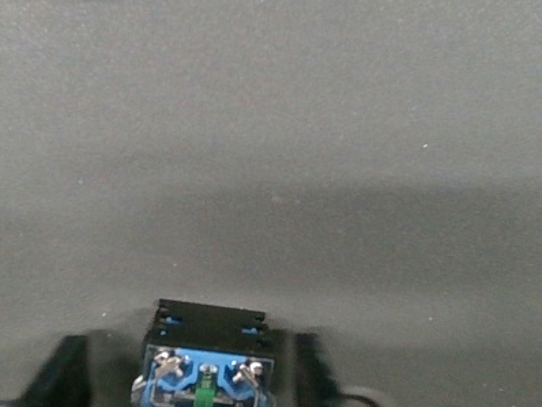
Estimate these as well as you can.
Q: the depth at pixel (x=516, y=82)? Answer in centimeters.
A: about 15.7cm
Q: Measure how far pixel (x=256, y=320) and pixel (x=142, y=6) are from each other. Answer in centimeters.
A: about 9.3cm
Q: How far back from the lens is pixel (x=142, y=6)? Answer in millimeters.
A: about 141mm
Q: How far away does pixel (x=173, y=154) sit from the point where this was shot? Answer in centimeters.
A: about 15.1cm
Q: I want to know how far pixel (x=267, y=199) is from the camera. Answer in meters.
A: about 0.157m
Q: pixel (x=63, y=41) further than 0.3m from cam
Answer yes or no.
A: no
